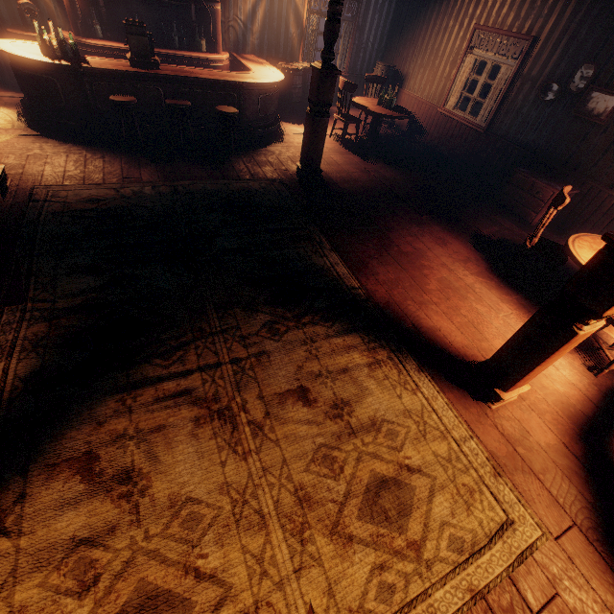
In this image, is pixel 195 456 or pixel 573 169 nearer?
pixel 195 456

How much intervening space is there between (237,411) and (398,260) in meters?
2.99

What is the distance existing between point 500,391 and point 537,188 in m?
4.76

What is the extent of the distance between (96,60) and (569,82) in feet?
27.0

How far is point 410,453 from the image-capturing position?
239 centimetres

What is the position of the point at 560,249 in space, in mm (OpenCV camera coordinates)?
(3419, -769, 4137)

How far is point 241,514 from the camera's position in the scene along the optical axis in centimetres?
194

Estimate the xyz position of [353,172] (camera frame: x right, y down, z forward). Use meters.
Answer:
(0.94, -2.72, 6.20)

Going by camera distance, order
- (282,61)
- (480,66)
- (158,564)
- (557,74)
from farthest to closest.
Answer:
(480,66), (282,61), (557,74), (158,564)

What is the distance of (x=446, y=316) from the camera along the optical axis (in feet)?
11.9

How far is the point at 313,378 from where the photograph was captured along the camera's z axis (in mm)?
2705

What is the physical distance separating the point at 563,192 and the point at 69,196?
20.2 feet

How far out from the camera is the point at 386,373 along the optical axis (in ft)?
9.41

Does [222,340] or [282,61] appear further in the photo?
[282,61]

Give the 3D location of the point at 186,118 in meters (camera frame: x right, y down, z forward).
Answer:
(-2.16, -3.39, 5.52)

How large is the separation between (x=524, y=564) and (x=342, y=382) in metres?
1.68

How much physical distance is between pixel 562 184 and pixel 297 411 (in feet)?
21.0

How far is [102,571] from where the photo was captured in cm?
167

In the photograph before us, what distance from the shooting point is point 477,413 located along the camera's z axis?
2766 mm

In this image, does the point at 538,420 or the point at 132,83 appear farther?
the point at 132,83

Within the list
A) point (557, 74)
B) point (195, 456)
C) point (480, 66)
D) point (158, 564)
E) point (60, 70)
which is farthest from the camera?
point (480, 66)

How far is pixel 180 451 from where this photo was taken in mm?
2137

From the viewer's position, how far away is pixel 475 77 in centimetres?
693
